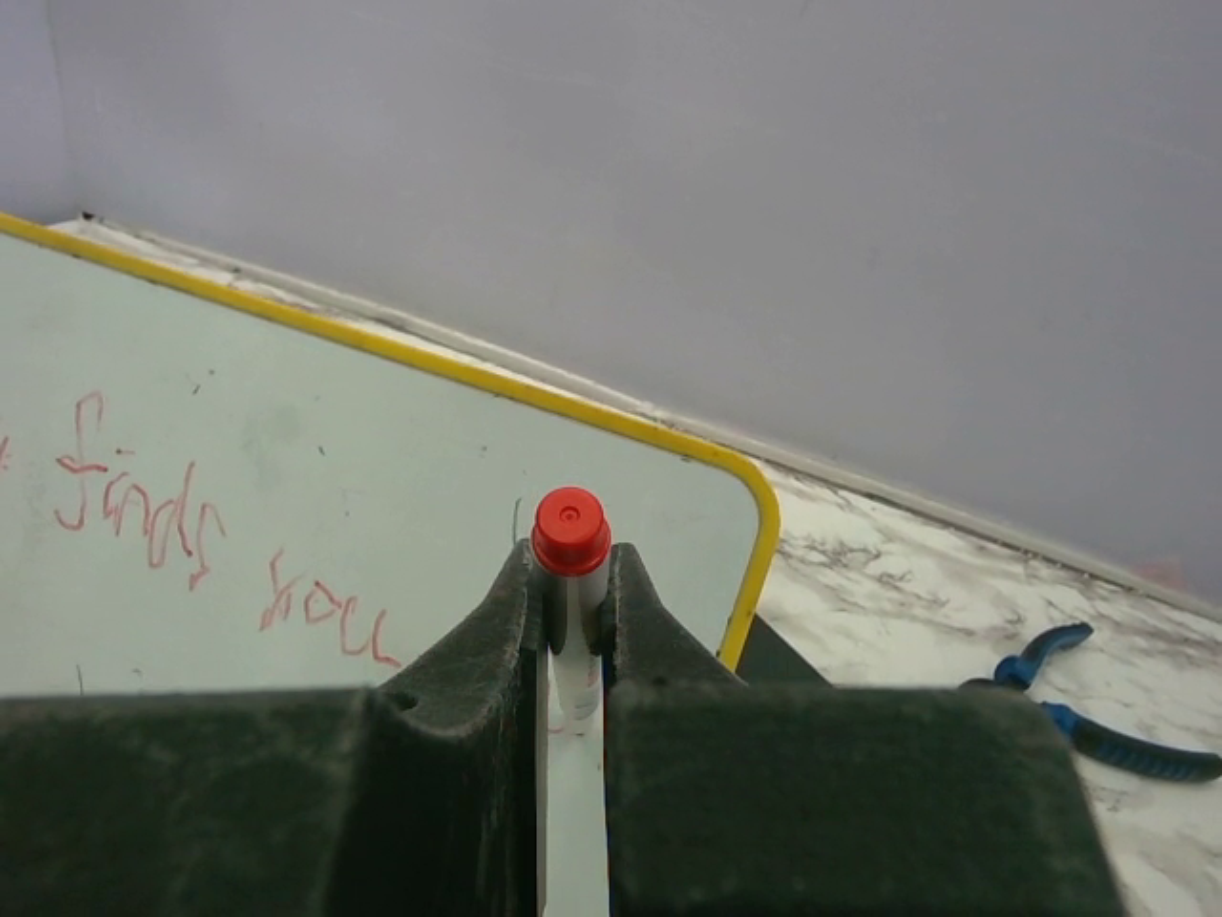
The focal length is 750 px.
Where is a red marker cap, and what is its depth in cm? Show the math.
Pixel: (569, 535)
Edges: (570, 488), (570, 575)
Size in pixels = 575 − 488 = 87 px
Actual size ≈ 1.2 cm
Distance from the camera = focal length × actual size ÷ size in pixels = 750 × 1.2 ÷ 87 = 10.3 cm
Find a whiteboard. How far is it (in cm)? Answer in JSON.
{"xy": [260, 495], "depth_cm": 22.2}
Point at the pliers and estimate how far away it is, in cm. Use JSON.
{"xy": [1138, 755], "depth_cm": 41.6}
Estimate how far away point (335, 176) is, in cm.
66.5
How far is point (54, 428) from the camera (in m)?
0.230
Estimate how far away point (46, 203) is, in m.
0.726
